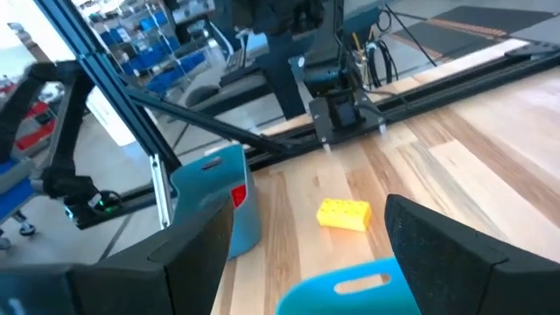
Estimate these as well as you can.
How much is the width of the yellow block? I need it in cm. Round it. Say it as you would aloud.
Three centimetres.
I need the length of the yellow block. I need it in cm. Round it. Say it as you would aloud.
Seven centimetres.
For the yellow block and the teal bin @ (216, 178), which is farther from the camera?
The teal bin.
